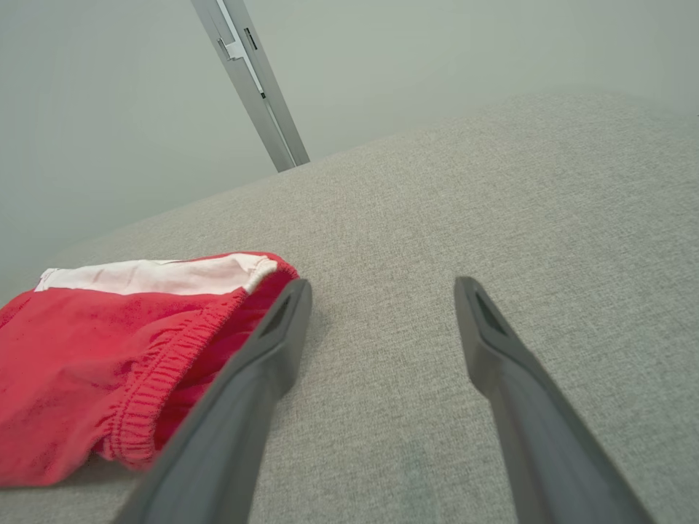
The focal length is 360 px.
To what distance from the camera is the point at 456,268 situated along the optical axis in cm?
21.6

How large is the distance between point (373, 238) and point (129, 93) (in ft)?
2.090

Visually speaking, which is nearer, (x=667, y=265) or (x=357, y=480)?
(x=357, y=480)

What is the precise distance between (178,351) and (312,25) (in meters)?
0.640

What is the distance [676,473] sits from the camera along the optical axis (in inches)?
4.66

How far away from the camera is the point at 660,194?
0.211m

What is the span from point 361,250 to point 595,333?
14.8 centimetres

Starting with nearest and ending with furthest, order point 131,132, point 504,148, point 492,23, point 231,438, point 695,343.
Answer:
point 231,438 < point 695,343 < point 504,148 < point 492,23 < point 131,132

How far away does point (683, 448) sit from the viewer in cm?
12.2

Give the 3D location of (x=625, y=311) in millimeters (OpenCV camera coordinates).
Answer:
(133, 24, 164)

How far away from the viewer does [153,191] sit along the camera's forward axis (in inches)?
30.24

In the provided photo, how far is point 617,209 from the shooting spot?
212mm

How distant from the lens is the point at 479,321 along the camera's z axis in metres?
0.088

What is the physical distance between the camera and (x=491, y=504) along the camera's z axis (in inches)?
5.22

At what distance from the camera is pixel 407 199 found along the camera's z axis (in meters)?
0.288

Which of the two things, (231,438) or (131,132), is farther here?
(131,132)

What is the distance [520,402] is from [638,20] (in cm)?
91.0

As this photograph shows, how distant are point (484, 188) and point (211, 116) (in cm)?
60.0

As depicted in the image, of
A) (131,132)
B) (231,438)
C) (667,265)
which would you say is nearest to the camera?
(231,438)

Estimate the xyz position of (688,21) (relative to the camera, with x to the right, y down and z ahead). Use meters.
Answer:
(0.665, -0.474, 0.633)

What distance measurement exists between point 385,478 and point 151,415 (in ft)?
0.328

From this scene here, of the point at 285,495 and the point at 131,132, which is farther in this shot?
the point at 131,132

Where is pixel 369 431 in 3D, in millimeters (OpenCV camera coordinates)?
(9, 78, 164)
